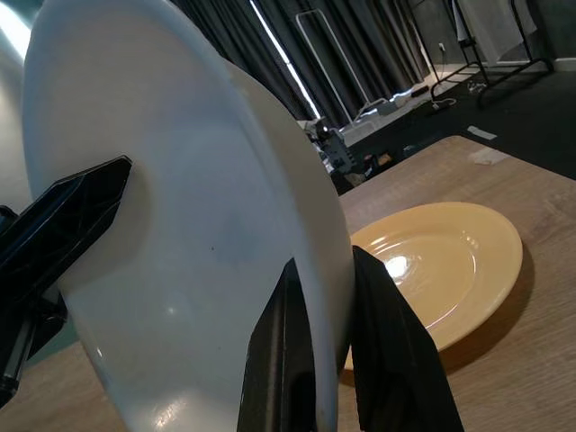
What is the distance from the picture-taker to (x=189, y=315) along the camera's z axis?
0.15 m

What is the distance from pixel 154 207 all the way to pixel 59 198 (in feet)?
0.11

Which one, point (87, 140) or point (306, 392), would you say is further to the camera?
point (87, 140)

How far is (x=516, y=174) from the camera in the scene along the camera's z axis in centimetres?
37.3

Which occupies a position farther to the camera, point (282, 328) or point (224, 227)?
point (224, 227)

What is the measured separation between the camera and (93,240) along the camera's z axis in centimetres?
15.7

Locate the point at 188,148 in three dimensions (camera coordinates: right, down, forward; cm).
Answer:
(-3.4, -2.2, 12.5)

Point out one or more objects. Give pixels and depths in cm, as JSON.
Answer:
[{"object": "yellow plate", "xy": [441, 261], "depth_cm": 29.7}]

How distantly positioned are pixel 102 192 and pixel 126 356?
7.1 centimetres

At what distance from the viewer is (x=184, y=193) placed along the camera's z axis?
137 millimetres

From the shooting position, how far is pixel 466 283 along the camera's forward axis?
26.2cm

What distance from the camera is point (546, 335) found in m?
0.21

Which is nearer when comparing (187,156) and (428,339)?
(428,339)

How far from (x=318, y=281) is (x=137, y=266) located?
0.12 m

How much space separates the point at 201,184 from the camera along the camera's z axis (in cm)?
12.9

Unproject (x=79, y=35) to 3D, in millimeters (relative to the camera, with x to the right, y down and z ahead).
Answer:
(-55, -47, 96)

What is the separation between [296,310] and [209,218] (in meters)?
0.07

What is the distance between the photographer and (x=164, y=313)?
0.16 meters
